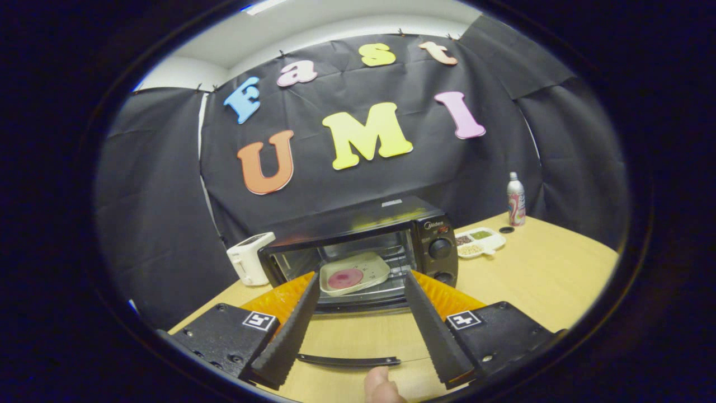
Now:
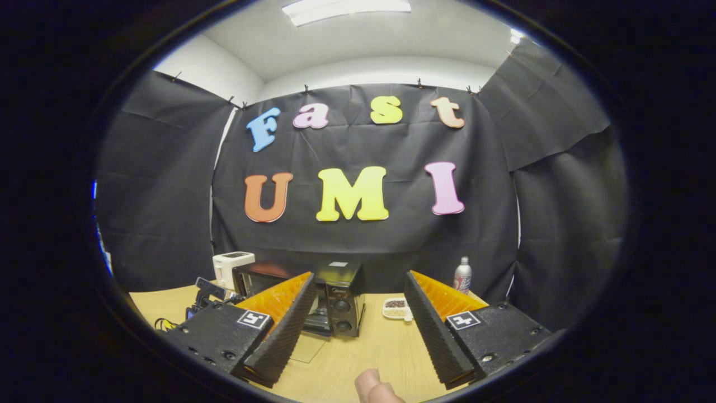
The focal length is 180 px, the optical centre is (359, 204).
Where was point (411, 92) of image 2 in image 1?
[396, 39]
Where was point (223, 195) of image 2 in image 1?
[217, 180]
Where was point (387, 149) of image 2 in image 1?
[391, 86]
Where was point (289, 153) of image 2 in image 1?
[282, 111]
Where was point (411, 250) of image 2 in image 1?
[448, 179]
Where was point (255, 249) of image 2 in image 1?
[272, 226]
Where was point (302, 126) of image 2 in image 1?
[289, 84]
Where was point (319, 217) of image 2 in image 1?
[336, 166]
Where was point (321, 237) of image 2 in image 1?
[344, 189]
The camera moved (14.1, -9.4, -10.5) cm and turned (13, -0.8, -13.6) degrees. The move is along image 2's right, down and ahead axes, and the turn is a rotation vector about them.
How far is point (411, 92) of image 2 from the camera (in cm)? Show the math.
Same point in image 1: (396, 39)
Lens distortion: too large to triangulate
Estimated depth ≈ 98.0 cm
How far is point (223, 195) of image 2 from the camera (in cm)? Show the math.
Same point in image 1: (217, 180)
Lens distortion: too large to triangulate
Estimated depth ≈ 93.5 cm
